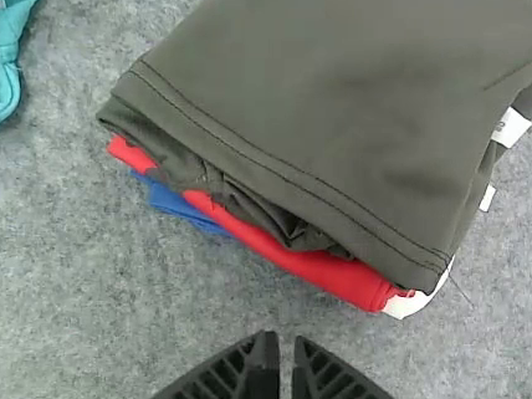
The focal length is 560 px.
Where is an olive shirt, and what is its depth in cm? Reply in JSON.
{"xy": [354, 97], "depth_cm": 23.6}
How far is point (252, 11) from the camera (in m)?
0.236
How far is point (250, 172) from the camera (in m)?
0.233
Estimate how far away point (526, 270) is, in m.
0.328
